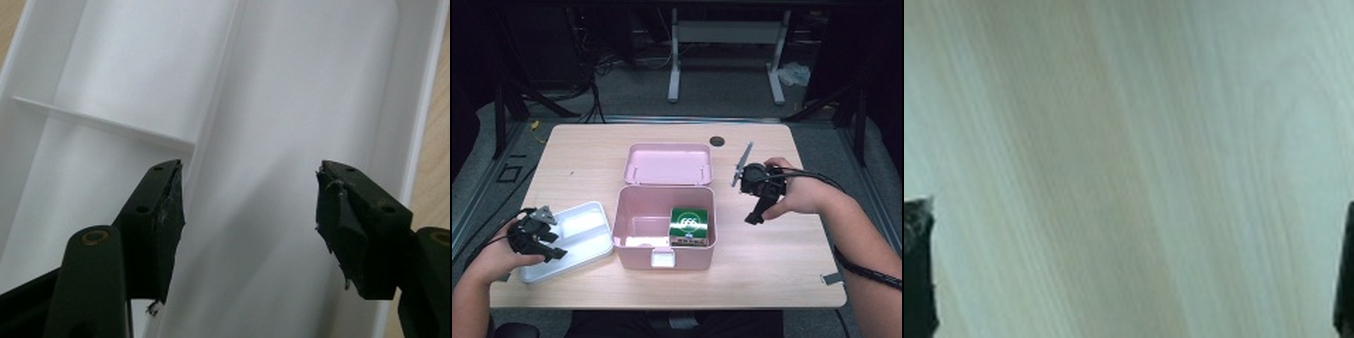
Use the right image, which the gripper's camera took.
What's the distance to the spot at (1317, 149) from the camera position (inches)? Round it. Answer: 10 inches
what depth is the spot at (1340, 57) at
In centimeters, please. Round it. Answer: 26 centimeters
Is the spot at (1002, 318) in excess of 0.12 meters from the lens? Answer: Yes
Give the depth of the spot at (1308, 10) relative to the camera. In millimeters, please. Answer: 251 millimeters
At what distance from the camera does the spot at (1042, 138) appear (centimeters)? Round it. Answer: 24 centimeters
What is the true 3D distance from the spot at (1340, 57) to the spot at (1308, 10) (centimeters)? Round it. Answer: 2 centimeters
